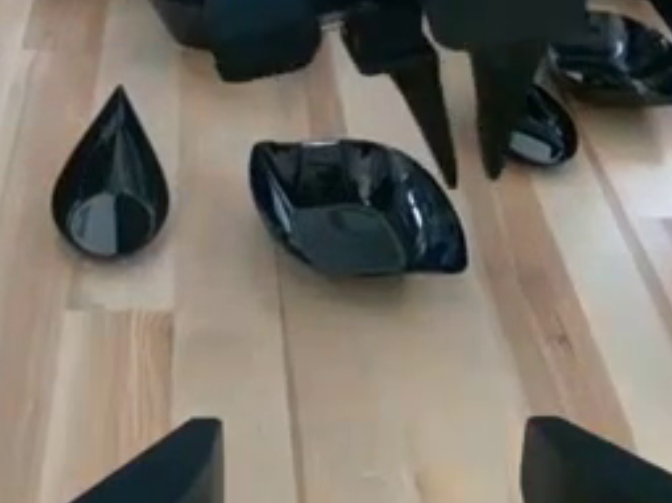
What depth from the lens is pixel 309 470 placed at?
30.2 cm

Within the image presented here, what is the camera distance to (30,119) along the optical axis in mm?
426

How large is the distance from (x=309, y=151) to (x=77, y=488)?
0.600 ft

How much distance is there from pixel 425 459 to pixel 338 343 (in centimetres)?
6.2

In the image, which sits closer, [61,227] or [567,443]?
[567,443]

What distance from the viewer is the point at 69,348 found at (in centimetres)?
32.6

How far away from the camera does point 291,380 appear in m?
0.33

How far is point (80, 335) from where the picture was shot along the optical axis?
331 millimetres

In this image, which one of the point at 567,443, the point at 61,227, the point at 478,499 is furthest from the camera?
the point at 61,227

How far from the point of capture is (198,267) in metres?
0.37

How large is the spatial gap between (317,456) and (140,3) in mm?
330

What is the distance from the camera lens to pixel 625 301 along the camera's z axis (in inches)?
15.22

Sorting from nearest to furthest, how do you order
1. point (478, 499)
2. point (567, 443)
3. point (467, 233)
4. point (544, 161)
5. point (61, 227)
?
1. point (567, 443)
2. point (478, 499)
3. point (61, 227)
4. point (467, 233)
5. point (544, 161)

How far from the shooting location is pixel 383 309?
364 mm

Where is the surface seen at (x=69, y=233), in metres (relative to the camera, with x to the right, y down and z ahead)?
(-0.114, -0.008, 0.361)

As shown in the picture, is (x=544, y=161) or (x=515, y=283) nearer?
(x=515, y=283)

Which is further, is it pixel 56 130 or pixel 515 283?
pixel 56 130

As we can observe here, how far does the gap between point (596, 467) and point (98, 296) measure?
0.942 ft

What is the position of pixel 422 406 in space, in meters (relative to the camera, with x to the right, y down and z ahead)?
(0.033, 0.060, 0.329)

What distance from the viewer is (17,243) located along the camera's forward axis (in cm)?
36.3

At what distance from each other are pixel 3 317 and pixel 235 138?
156 millimetres

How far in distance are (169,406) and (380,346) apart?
90 millimetres

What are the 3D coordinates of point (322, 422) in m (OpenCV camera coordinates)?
(-0.005, 0.065, 0.317)
